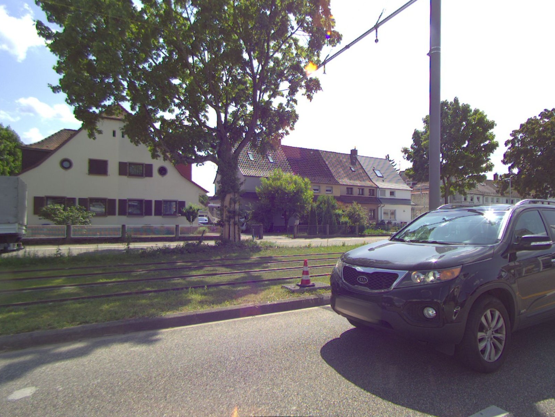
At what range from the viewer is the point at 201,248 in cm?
1384

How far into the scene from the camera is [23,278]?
8.23 m

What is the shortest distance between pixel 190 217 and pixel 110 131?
8.51 meters

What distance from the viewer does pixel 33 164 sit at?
23552 mm

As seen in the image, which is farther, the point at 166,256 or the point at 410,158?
the point at 410,158

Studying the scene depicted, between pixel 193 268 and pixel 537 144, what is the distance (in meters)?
36.4

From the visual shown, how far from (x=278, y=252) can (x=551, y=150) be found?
30.0 metres

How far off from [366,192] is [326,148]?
798 cm

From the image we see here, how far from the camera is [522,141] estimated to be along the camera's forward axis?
115ft

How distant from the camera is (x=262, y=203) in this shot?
32.4 m

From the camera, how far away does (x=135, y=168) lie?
1071 inches

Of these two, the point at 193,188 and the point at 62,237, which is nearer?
the point at 62,237

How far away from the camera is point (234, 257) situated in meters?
12.5

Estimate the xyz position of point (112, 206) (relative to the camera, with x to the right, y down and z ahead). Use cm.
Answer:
(-1239, -13, 2589)

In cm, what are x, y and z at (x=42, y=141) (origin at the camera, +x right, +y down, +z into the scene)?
(-1756, -478, 2589)

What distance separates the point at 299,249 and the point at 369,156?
38.7 m

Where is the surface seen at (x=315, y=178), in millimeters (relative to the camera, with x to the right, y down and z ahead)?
(4528, -3409, 40712)

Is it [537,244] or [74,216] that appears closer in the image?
[537,244]

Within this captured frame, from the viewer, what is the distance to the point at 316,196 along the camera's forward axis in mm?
33150

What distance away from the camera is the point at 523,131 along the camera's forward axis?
32.9 meters

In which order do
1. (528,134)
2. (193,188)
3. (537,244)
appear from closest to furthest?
(537,244), (193,188), (528,134)

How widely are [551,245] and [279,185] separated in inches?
1132

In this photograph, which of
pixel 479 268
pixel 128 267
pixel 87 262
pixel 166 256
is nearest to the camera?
pixel 479 268
